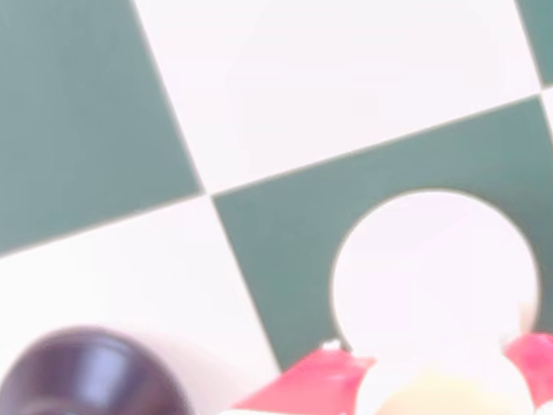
- Can you see a green square? Reply YES or NO.
- YES
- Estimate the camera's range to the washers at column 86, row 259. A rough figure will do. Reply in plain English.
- The camera can't see the washers from here.
